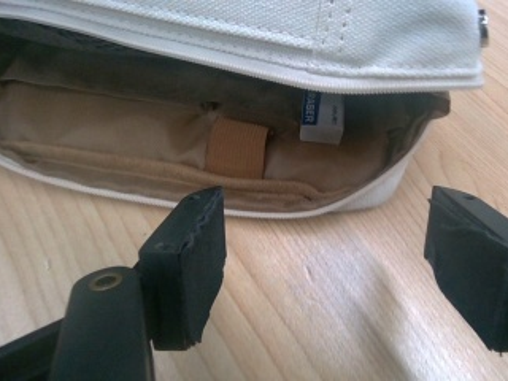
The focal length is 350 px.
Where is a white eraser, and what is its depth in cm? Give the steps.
Position in the image: (321, 118)
Edges: (301, 115), (344, 120)
Apparent size = sqrt((344 - 301)^2 + (120 - 115)^2) = 43 px
Actual size ≈ 1.8 cm
Depth = focal length * actual size / apparent size = 350 * 1.8 / 43 = 14.7 cm
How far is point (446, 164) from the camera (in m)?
0.158
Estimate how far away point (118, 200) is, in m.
0.151
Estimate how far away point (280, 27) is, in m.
0.090
